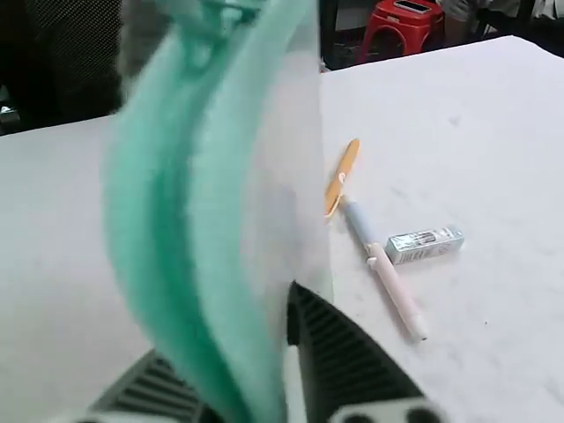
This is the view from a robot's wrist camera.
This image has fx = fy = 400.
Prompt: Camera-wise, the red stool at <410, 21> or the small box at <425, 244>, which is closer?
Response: small box

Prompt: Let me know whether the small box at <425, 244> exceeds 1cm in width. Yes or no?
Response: Yes.

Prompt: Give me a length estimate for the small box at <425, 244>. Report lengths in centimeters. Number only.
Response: 6.0

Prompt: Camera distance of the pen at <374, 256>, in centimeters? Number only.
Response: 30.4

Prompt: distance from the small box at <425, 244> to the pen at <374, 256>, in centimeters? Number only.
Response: 4.0

